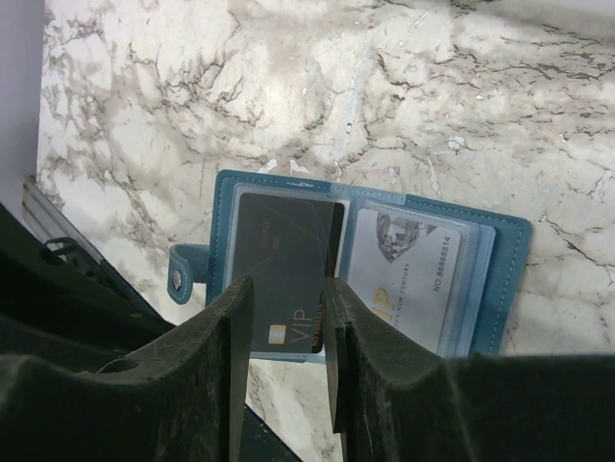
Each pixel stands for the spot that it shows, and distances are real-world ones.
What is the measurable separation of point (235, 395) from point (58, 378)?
0.08m

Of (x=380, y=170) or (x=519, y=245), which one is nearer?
(x=519, y=245)

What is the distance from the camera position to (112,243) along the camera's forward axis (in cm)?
43.7

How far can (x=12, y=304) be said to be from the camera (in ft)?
0.55

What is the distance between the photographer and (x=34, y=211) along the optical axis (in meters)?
0.61

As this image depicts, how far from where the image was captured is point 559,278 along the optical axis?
16.3cm

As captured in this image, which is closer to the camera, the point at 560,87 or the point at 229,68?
the point at 560,87

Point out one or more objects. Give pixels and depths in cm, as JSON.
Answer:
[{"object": "black card", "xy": [286, 231], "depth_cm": 21.2}, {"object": "holder", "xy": [507, 270], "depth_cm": 17.1}, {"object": "silver-grey card", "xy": [406, 279], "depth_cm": 19.2}]

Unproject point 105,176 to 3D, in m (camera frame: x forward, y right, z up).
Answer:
(0.437, -0.213, 0.057)

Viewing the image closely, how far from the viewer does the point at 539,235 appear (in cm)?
16.6

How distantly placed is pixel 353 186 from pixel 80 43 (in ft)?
1.34

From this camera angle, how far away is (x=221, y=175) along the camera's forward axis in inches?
8.15

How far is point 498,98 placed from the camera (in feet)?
0.57

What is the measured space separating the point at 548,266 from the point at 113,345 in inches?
7.42

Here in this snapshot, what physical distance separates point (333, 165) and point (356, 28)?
7.2cm

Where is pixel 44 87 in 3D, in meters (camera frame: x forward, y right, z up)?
(0.545, -0.346, 0.189)

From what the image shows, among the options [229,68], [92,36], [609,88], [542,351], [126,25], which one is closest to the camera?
[609,88]

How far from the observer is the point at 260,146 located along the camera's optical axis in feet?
0.90
